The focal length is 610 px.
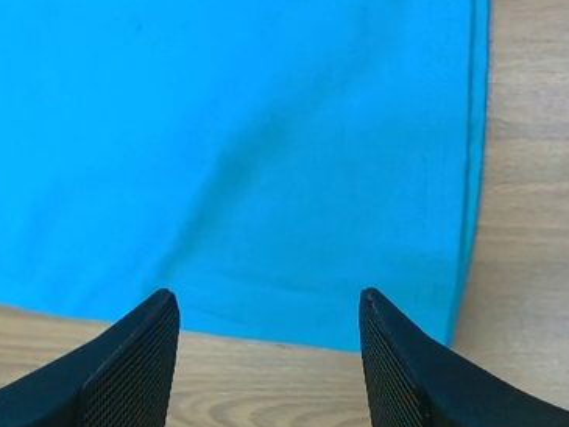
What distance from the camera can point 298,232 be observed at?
0.886 feet

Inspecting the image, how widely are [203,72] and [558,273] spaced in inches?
6.75

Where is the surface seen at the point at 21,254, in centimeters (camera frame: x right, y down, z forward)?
(-13.5, 2.1, 31.3)

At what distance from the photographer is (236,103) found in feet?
0.885

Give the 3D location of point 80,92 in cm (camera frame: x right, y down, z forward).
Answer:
(-9.7, -5.7, 29.1)

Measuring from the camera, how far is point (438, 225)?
25.1cm

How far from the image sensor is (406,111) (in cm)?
24.9

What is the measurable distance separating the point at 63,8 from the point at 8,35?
1.31 inches

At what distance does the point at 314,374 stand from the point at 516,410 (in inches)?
8.16

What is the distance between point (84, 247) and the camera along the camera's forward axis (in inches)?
11.90

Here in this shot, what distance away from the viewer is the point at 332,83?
25.6cm

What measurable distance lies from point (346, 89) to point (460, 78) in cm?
4.6

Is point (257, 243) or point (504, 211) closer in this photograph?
point (504, 211)

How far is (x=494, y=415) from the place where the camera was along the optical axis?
74 millimetres

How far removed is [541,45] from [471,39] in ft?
0.086

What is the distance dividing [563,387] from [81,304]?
0.740 feet

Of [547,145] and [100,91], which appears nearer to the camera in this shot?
[547,145]

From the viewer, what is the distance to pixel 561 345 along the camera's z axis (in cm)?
24.4

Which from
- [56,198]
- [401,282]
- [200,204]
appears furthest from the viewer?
[56,198]

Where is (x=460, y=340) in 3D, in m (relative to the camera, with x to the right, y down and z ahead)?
(0.074, 0.053, 0.256)

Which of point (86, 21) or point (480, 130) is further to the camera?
point (86, 21)

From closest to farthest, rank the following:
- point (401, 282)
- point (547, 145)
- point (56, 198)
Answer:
point (547, 145)
point (401, 282)
point (56, 198)

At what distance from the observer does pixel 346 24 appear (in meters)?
0.251
